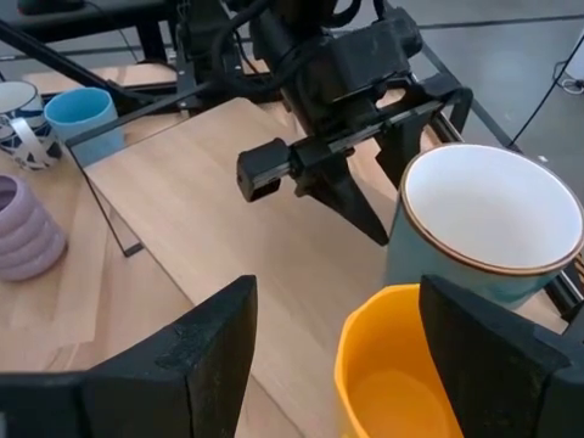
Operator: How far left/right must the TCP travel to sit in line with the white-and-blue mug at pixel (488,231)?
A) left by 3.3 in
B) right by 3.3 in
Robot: B
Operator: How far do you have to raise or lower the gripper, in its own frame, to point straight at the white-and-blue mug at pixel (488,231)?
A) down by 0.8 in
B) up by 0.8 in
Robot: A
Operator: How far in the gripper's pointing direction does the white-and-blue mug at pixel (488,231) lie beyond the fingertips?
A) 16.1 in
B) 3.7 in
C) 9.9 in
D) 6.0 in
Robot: B
